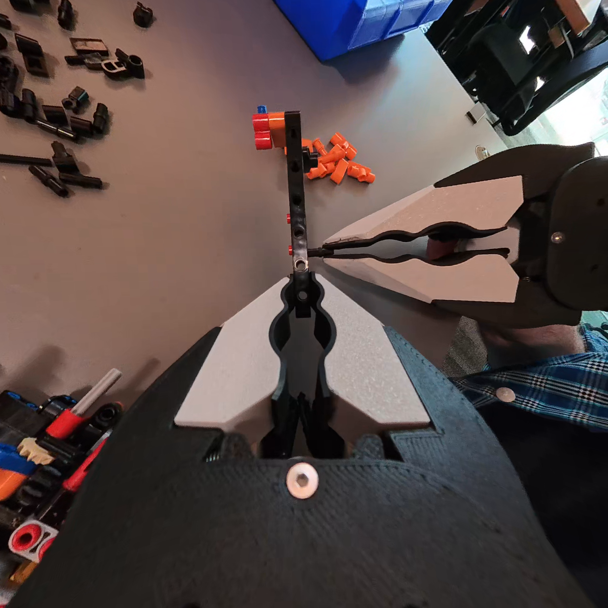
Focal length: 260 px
Where along the depth axis is the surface at column 380, row 124, counting from the camera (centimeters)? No need to be exact. Reply in plain English. -> 25 cm.
For this image, determine the depth of the surface at column 143, row 21. Give it in centimeters. No need to be exact. Reply in plain English. -> I'd estimate 16 cm.
Distance of the surface at column 605, row 74 from the lens (centimeters)? No need to be exact. Reply in plain English. -> Maybe 299 cm.
How far does the camera sit from the surface at column 476, row 317 (centimeters)? No need to be exact. Reply in plain English. -> That's 14 cm.
distance from the surface at column 380, row 124 to the surface at column 162, row 172 (centimeters)? No need to be exact. Reply in plain English. -> approx 22 cm
The surface at column 162, row 172 and the surface at column 553, row 331: how much farther off is the second one (centimeters)? No need to be exact. Reply in plain English. -> The surface at column 553, row 331 sits 4 cm further back.
